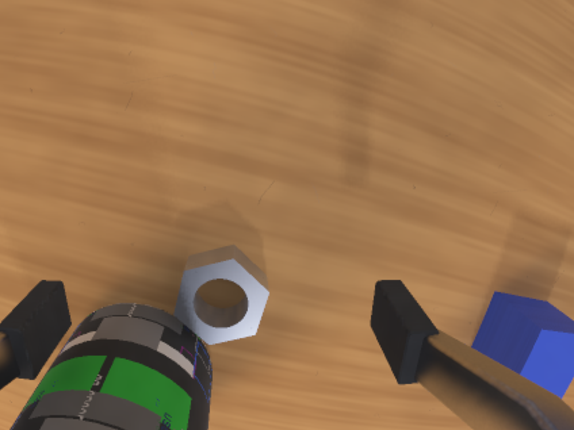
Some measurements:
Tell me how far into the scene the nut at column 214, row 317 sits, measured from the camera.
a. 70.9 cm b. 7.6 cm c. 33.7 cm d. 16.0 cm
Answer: d.
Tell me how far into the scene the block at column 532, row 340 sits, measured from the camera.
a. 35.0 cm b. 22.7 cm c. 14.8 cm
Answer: c.
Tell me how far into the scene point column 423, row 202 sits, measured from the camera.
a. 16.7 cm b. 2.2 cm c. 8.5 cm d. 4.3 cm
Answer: a.
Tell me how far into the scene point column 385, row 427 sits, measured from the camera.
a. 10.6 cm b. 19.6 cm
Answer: b.
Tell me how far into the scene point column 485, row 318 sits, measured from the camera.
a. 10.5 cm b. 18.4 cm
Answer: b.
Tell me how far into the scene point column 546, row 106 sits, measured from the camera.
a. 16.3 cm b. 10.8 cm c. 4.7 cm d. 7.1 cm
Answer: a.
